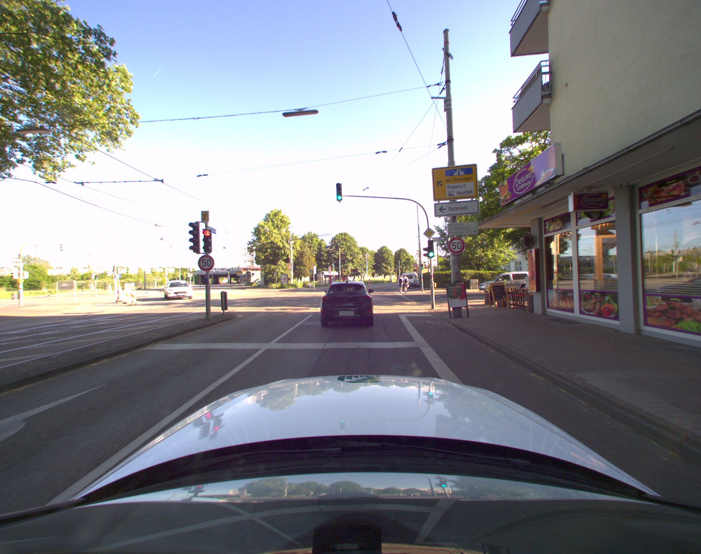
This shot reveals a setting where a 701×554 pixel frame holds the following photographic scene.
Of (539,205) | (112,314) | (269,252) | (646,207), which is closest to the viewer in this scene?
(646,207)

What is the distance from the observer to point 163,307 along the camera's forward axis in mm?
16167

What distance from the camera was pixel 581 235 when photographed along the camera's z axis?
8.76 m

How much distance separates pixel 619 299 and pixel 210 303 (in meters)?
19.7

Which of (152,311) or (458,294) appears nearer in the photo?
(152,311)

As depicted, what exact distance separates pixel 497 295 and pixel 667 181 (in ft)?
21.6

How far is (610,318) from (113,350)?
10.9m

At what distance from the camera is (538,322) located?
7.25 metres

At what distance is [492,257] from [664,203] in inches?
1053

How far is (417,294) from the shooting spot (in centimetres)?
2303

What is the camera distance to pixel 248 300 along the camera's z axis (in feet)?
66.6

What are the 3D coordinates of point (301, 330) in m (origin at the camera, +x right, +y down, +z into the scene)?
(-1.59, 1.59, 7.68)

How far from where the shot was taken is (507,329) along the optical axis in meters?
6.61

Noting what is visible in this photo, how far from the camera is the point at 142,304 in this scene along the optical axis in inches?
745

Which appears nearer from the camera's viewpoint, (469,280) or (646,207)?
(646,207)

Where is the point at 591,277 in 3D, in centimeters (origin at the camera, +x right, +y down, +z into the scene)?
(632, 5, 701)

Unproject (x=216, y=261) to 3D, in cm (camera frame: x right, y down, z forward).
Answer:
(-509, -50, 960)

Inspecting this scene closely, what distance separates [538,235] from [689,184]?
13.6ft

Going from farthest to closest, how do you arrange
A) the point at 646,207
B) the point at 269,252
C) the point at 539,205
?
the point at 269,252, the point at 539,205, the point at 646,207

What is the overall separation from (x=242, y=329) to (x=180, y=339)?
1.60 meters

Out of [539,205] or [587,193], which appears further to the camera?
[539,205]

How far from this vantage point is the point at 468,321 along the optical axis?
8346 millimetres

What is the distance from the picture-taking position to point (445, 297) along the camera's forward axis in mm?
19317
